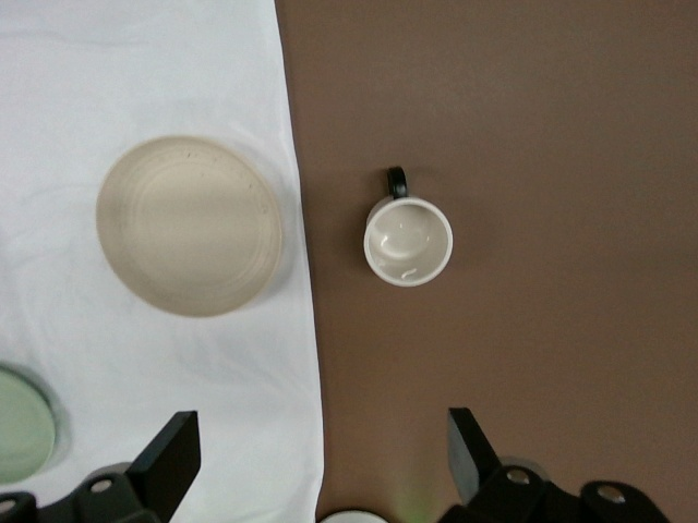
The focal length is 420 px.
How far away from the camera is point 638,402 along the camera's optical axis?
60.7 cm

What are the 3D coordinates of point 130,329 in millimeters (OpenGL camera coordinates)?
(-309, -93, -586)

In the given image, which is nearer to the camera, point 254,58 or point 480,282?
point 254,58

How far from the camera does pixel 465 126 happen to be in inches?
19.90

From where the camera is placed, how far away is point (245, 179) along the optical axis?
521mm

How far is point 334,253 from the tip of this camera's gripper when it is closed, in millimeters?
397

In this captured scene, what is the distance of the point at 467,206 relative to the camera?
0.533 m

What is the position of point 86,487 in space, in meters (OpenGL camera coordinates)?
(-0.064, -0.054, -0.101)

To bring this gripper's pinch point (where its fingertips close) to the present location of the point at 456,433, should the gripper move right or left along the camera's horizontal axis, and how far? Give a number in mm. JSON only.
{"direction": "right", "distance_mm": 44}

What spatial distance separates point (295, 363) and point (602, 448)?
480 millimetres

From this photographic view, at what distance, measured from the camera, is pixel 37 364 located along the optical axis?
606 millimetres

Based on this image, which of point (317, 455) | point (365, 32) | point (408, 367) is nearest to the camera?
point (365, 32)

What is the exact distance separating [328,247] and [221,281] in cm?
14.9

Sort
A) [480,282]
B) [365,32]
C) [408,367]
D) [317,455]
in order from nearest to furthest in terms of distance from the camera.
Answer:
[365,32], [480,282], [408,367], [317,455]

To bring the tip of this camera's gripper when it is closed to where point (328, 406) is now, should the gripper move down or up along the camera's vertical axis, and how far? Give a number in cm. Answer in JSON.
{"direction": "down", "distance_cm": 15.2}

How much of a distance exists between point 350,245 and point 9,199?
444 millimetres

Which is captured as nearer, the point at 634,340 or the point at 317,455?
the point at 634,340

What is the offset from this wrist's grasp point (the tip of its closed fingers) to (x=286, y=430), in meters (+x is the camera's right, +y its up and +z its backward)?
(-0.087, -0.191, -0.466)

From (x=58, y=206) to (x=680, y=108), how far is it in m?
0.776

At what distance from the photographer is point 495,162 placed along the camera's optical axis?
517mm

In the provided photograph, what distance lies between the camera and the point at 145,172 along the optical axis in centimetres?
51.8

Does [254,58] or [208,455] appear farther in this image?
[208,455]

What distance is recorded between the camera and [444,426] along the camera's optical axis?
625 mm

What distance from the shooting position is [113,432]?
2.085 feet

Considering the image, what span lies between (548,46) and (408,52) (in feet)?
0.523

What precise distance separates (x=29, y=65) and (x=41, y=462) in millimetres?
563

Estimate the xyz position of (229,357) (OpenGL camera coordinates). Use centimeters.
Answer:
(-17.3, -13.4, -59.5)
